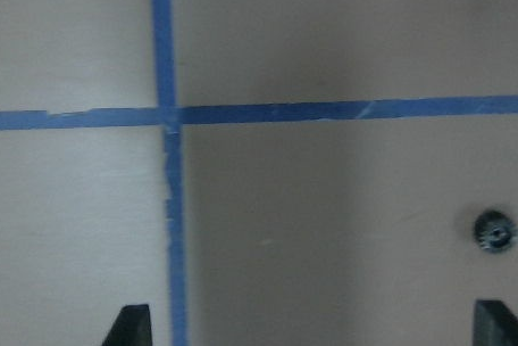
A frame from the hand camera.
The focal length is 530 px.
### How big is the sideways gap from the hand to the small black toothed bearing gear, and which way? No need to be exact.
Right 12 centimeters

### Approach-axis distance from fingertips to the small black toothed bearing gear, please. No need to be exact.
~14 centimeters

